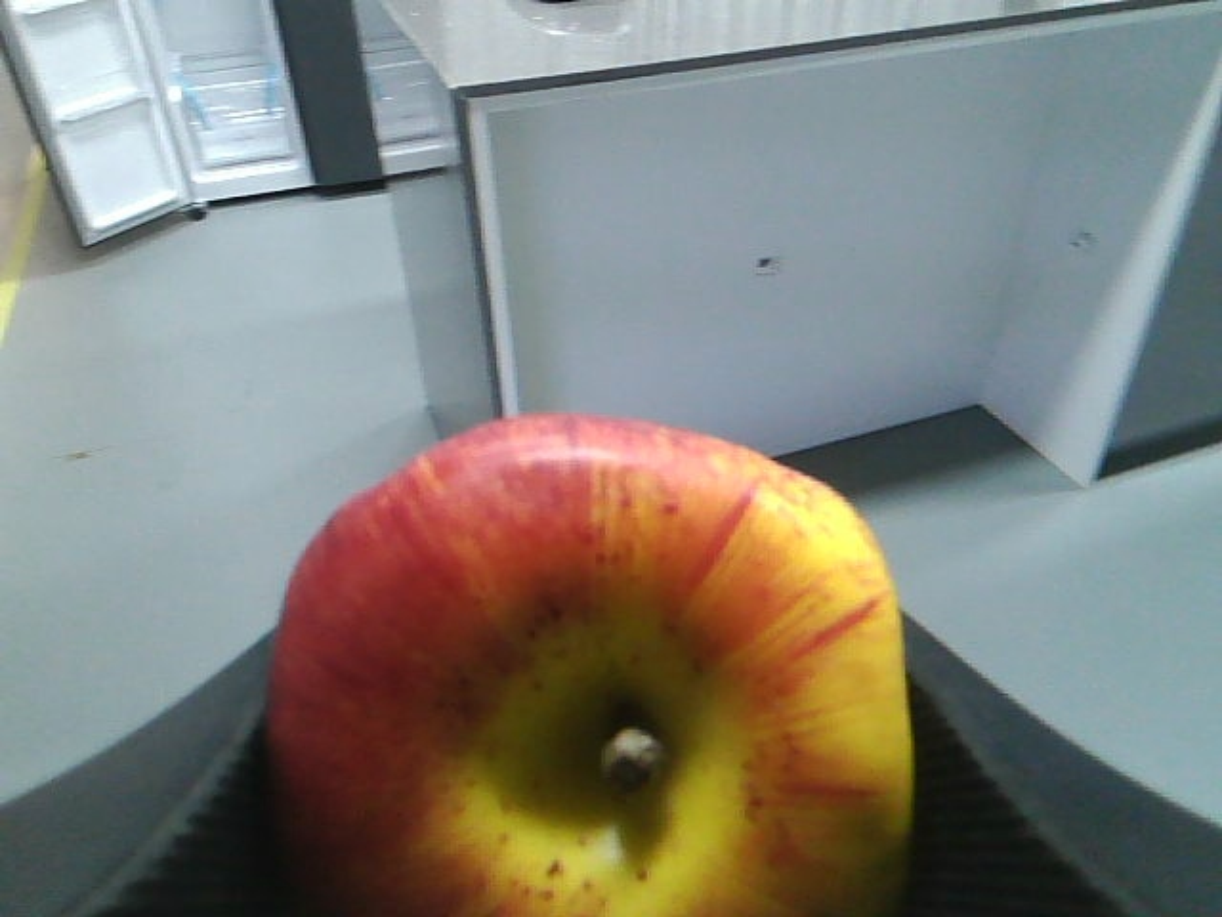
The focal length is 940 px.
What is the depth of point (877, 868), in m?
0.09
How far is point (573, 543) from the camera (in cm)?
9.2
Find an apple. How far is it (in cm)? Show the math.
Location: (587, 660)
Edge pixels: (273, 665), (904, 665)
Apparent size = 904 - 273 = 631 px
True size ≈ 6.2 cm
Depth = focal length * true size / apparent size = 940 * 6.2 / 631 = 9.2 cm
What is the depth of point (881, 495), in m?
1.85
